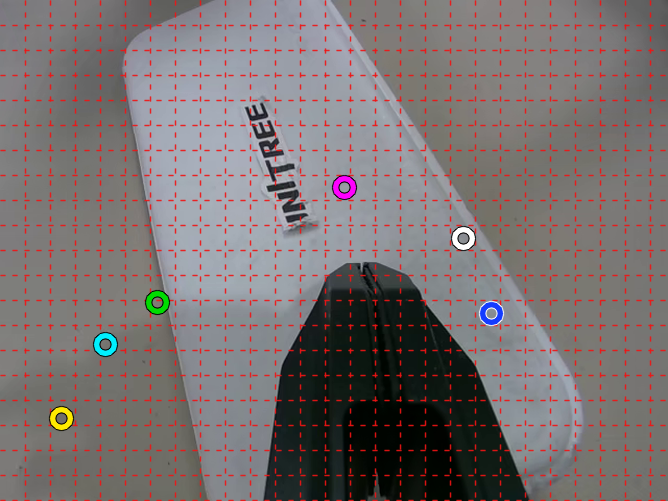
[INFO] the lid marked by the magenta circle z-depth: 11cm
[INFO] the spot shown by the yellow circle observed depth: 12cm
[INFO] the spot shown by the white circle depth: 10cm
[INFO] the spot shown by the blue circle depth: 9cm
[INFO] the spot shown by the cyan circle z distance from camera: 13cm
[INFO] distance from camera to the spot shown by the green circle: 13cm
